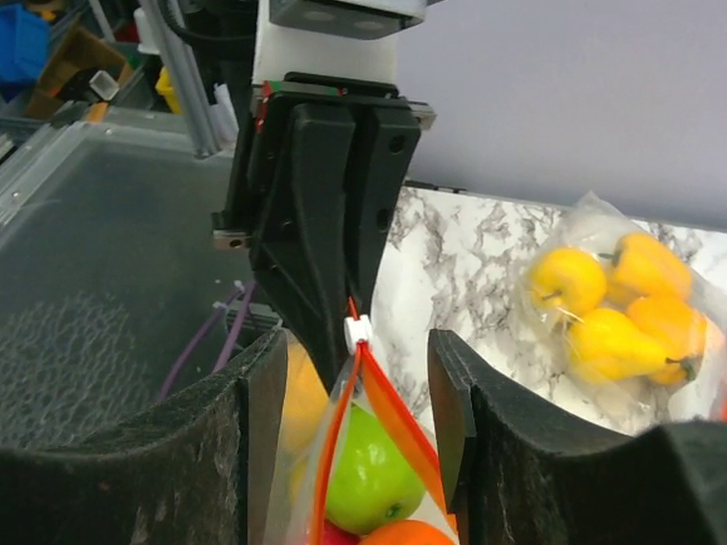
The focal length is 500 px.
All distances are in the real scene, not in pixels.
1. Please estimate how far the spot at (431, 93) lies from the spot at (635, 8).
Approx. 23.6 cm.
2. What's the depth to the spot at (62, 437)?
Approx. 49.0 cm.
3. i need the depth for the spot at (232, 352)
Approx. 53.3 cm.
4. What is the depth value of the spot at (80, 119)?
Approx. 82.1 cm.
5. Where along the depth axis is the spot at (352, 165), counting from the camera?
Approx. 20.3 cm.
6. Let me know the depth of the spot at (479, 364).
Approx. 10.9 cm.
